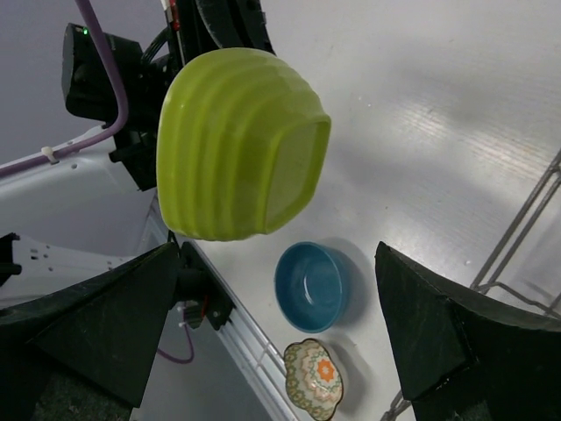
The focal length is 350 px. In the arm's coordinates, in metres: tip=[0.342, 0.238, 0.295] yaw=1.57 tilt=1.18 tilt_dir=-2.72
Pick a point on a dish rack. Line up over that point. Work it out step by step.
Dish rack: pixel (486, 281)
Where the gripper would land: (478, 253)
Offset right in the image ≈ 0.006 m
Offset up in the image ≈ -0.028 m
Image right, in the arm's axes = (cos(yaw), sin(yaw)) = (cos(1.57), sin(1.57)) = (0.001, 1.000)
Image up, in the arm's axes = (-sin(yaw), cos(yaw)) = (-1.000, 0.001)
Move = offset right * image right + offset up * image up = 0.006 * (0.001, 1.000) + (-0.028) * (-1.000, 0.001) = (0.028, 0.006) m
Target = tip + move = (0.342, 0.238) + (0.028, 0.006) = (0.370, 0.244) m
Distance to move = sqrt(0.028^2 + 0.006^2) = 0.029 m
Lined up to begin with (within 0.02 m)? 0.029 >= 0.02, so no
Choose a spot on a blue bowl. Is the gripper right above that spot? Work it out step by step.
Blue bowl: pixel (310, 275)
Where the gripper would land: (478, 253)
Offset right in the image ≈ -0.216 m
Offset up in the image ≈ -0.031 m
Image right, in the arm's axes = (cos(yaw), sin(yaw)) = (cos(1.57), sin(1.57)) = (0.001, 1.000)
Image up, in the arm's axes = (-sin(yaw), cos(yaw)) = (-1.000, 0.001)
Move = offset right * image right + offset up * image up = -0.216 * (0.001, 1.000) + (-0.031) * (-1.000, 0.001) = (0.031, -0.216) m
Target = tip + move = (0.342, 0.238) + (0.031, -0.216) = (0.373, 0.022) m
Distance to move = sqrt(0.031^2 + (-0.216)^2) = 0.218 m
Lined up (within 0.02 m)? 0.218 >= 0.02, so no
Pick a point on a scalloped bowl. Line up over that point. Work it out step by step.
Scalloped bowl: pixel (314, 381)
Where the gripper would land: (478, 253)
Offset right in the image ≈ -0.213 m
Offset up in the image ≈ -0.174 m
Image right, in the arm's axes = (cos(yaw), sin(yaw)) = (cos(1.57), sin(1.57)) = (0.001, 1.000)
Image up, in the arm's axes = (-sin(yaw), cos(yaw)) = (-1.000, 0.001)
Move = offset right * image right + offset up * image up = -0.213 * (0.001, 1.000) + (-0.174) * (-1.000, 0.001) = (0.174, -0.213) m
Target = tip + move = (0.342, 0.238) + (0.174, -0.213) = (0.516, 0.025) m
Distance to move = sqrt(0.174^2 + (-0.213)^2) = 0.275 m
Lined up to begin with (within 0.02 m)? 0.275 >= 0.02, so no
